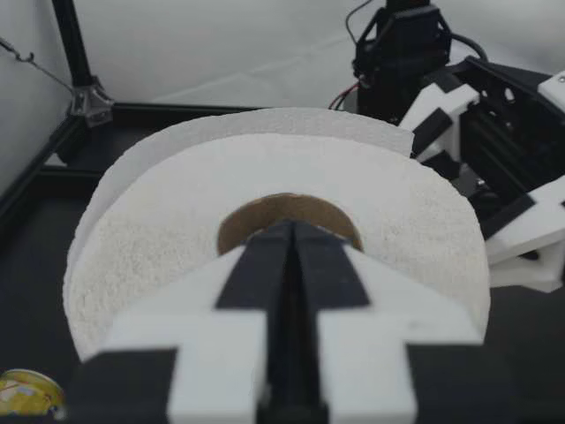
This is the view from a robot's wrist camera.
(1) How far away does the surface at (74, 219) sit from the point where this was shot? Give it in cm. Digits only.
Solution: 54.5
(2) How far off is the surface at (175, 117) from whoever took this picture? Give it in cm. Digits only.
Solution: 68.2
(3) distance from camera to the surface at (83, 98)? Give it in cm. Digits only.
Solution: 65.1
